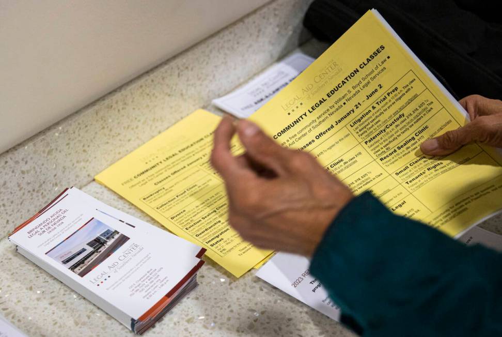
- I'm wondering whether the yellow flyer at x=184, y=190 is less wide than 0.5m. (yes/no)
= Yes
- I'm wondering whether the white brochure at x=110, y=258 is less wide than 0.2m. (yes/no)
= Yes
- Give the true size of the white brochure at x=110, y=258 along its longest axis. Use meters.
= 0.199
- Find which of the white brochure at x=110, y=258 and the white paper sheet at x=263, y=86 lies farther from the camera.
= white paper sheet
